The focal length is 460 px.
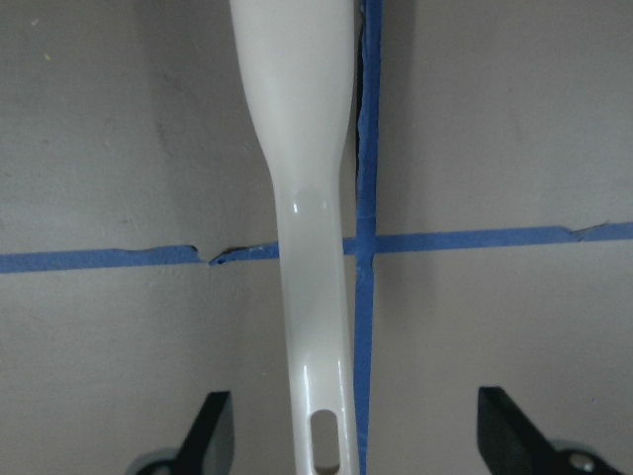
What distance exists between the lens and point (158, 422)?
0.27 m

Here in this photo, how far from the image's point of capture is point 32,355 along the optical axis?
244 millimetres

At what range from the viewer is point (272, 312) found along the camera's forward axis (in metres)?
0.24

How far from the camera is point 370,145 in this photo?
0.21m

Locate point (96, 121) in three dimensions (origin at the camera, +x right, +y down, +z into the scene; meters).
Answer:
(-0.096, -0.051, 0.200)

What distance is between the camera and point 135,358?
25.0 cm

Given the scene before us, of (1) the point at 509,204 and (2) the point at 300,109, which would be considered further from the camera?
(1) the point at 509,204

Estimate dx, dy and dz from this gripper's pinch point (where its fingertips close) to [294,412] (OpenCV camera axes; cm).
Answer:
(-2.1, 0.6, 1.0)

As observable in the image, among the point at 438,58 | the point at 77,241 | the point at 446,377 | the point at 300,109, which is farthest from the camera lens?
the point at 446,377

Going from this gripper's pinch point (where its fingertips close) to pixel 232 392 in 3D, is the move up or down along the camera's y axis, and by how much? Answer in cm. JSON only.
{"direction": "down", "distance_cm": 3.0}

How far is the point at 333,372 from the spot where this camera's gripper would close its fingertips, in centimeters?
1.3

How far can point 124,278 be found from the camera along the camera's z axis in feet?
0.76

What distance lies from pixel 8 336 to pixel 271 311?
0.451ft

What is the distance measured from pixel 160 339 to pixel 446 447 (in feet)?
0.63

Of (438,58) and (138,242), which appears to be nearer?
(438,58)

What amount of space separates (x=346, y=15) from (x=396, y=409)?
22.3 centimetres

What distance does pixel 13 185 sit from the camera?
0.681ft

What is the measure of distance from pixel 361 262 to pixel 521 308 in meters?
0.10

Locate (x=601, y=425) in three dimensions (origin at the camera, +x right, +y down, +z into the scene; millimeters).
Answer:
(186, 122, 299)

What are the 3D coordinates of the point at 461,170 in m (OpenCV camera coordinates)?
(0.069, -0.033, 0.221)

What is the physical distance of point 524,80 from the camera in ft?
0.68

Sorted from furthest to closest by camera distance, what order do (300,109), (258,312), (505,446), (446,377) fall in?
(446,377) > (258,312) > (300,109) > (505,446)

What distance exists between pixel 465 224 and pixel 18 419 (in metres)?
0.27

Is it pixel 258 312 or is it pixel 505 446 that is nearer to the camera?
pixel 505 446

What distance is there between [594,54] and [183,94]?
18.3 centimetres

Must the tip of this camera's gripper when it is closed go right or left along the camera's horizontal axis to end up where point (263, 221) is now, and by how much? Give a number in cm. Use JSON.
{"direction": "left", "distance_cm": 3.9}

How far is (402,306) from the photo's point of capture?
250 millimetres
